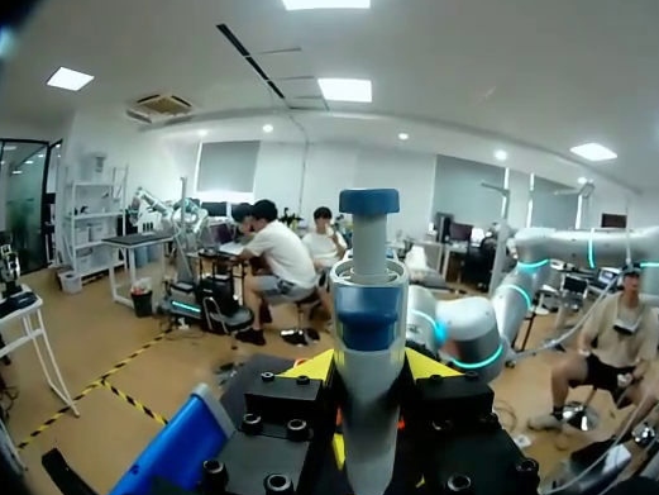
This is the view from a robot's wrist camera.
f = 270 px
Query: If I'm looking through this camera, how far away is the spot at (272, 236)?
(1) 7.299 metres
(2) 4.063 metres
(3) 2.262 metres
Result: (3)
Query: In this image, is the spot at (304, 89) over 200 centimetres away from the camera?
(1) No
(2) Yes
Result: (2)
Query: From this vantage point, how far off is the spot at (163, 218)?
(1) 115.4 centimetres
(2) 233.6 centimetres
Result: (2)
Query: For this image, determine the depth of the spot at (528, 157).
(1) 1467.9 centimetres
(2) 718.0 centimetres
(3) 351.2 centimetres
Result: (3)
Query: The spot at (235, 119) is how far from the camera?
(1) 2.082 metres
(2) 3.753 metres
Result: (2)
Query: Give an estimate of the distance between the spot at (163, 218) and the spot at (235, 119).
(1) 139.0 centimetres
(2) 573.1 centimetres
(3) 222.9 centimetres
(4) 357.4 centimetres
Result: (3)
